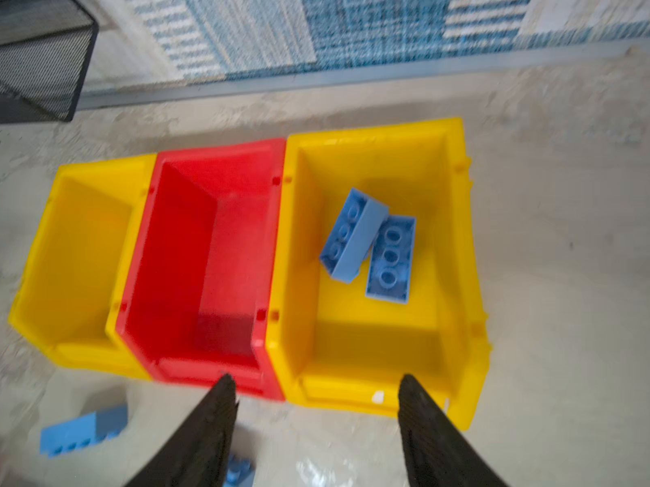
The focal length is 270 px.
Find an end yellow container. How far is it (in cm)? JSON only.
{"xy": [347, 342], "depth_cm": 22.6}
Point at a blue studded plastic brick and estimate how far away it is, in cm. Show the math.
Position in the image: (363, 214)
Edges: (331, 277), (371, 197)
Apparent span = √((371 − 331)² + (277 − 197)²) = 89 px
Real span ≈ 6.2 cm
Depth = focal length × real span / apparent span = 270 × 6.2 / 89 = 18.8 cm
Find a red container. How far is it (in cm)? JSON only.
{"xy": [192, 317], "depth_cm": 26.4}
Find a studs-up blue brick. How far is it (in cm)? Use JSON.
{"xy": [98, 427], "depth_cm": 24.4}
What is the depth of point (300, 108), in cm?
31.1
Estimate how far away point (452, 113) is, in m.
0.262
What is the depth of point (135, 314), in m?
0.208
